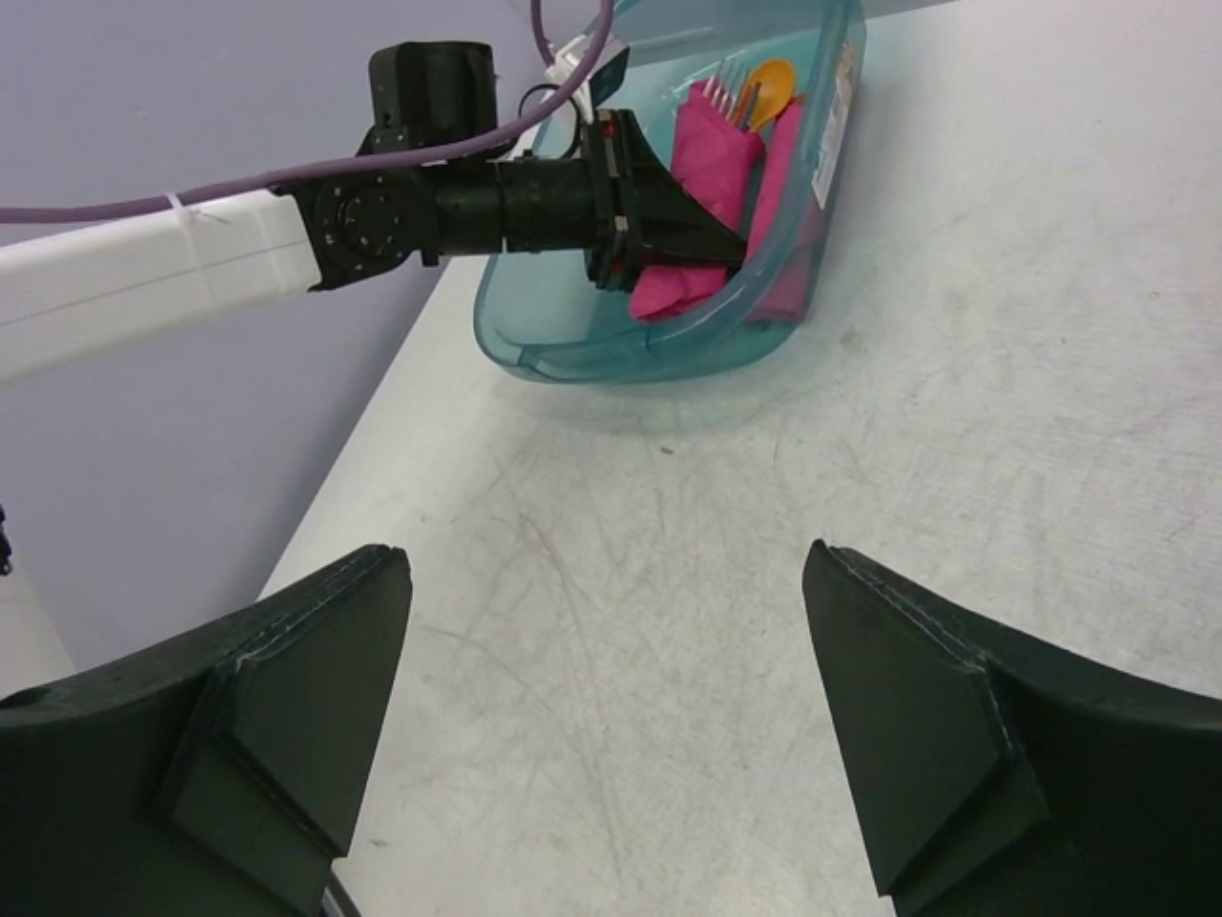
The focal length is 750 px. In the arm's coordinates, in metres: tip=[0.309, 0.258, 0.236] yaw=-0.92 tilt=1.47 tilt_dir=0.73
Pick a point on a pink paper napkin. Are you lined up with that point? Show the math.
Pink paper napkin: at (715, 153)
Spot straight below the gripper: (953, 748)
Gap right in the image ~ -0.048 m
Gap up in the image ~ 0.374 m
Image right, in the arm's axes = (cos(yaw), sin(yaw)) = (cos(-0.92), sin(-0.92)) = (0.606, -0.796)
Image up, in the arm's axes = (-sin(yaw), cos(yaw)) = (0.796, 0.606)
Move = gap right * image right + gap up * image up = -0.048 * (0.606, -0.796) + 0.374 * (0.796, 0.606) = (0.269, 0.265) m
New position = tip + move = (0.309, 0.258) + (0.269, 0.265) = (0.578, 0.523) m
Distance to move = sqrt(0.269**2 + 0.265**2) = 0.378 m
Lined up (within 0.02 m)? 0.378 >= 0.02, so no
